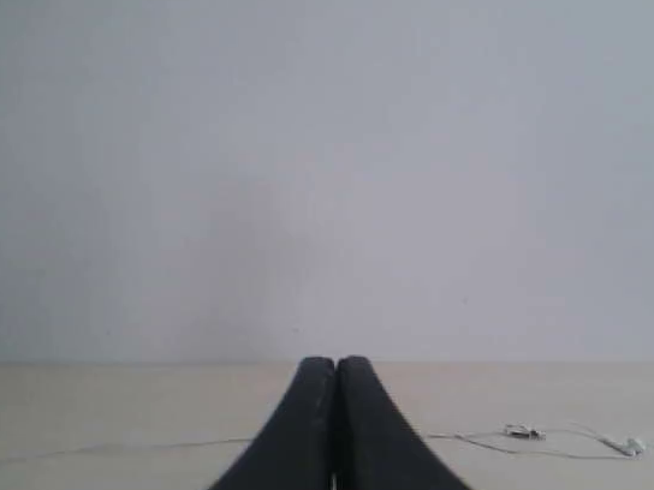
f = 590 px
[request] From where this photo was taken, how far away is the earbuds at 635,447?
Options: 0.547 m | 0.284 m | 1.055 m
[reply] 0.547 m
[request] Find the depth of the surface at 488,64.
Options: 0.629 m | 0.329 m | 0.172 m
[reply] 0.629 m
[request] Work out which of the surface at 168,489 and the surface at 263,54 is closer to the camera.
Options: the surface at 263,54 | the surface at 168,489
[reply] the surface at 168,489
